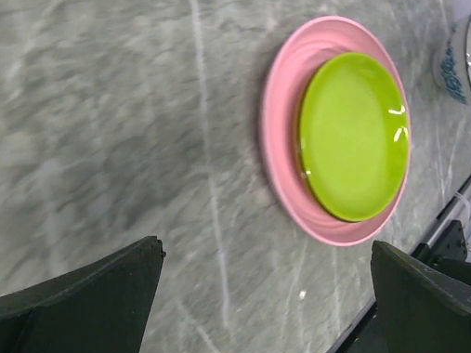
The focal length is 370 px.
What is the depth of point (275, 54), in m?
0.300
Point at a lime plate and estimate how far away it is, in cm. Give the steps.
Location: (352, 122)
Opposite edges: (347, 53), (359, 220)
Apparent span = sqrt((359 - 347)^2 + (220 - 53)^2) = 167 px
True span: about 14.8 cm
Depth = focal length * true span / apparent span = 370 * 14.8 / 167 = 32.8 cm
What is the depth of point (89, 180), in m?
0.212
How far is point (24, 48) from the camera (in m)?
0.189
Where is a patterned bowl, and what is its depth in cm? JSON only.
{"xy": [464, 45], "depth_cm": 41.2}
